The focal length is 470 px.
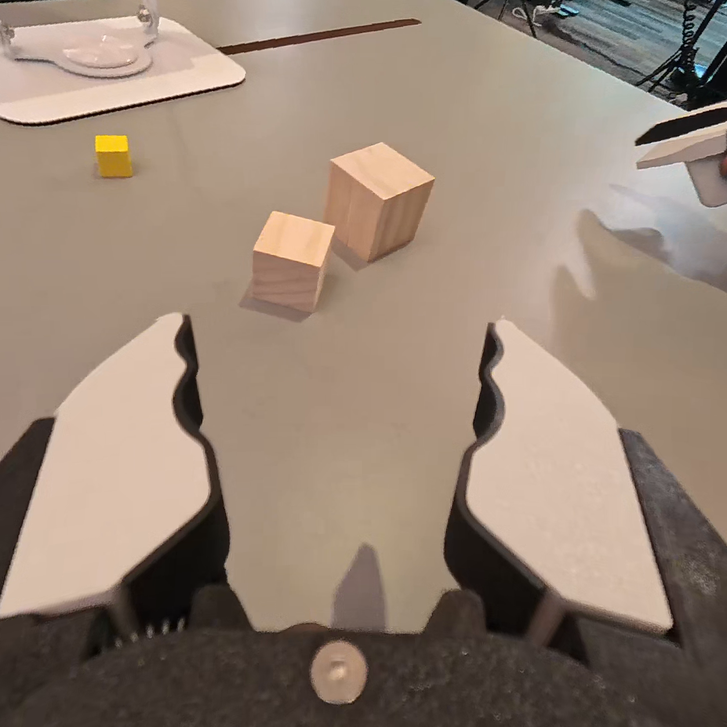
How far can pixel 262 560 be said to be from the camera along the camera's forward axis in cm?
19.6

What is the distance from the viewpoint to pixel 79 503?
0.069m

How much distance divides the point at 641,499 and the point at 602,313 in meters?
0.297

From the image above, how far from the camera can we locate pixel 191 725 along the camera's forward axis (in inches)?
1.79

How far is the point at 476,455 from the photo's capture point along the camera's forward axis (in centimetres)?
8.2

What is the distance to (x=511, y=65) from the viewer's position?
0.617m

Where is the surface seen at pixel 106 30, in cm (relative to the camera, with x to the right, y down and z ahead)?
(-25.9, -33.6, 45.0)

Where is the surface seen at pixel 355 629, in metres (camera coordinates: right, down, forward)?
(-0.004, 0.105, 0.189)

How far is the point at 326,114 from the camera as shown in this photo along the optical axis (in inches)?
17.36

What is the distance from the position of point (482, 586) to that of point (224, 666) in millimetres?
41

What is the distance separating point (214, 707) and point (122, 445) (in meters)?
0.047

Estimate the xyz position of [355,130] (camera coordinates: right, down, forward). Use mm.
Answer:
(-9, -220, 433)

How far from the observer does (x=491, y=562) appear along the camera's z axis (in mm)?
70

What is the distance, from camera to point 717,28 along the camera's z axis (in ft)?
12.965

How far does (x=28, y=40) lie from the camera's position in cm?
40.4
